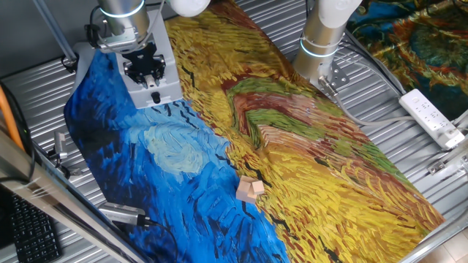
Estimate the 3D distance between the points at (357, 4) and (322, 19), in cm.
9.9
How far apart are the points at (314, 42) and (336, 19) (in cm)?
11.3
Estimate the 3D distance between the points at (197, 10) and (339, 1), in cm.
41.5
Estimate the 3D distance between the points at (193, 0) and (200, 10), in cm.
3.9
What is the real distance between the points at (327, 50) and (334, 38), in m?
0.053
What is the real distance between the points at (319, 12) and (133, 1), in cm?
51.6
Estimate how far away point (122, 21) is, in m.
0.762
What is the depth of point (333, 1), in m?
0.898
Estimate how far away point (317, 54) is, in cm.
108.9
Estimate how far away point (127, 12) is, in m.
0.742
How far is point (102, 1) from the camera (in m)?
0.717
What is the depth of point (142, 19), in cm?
78.6
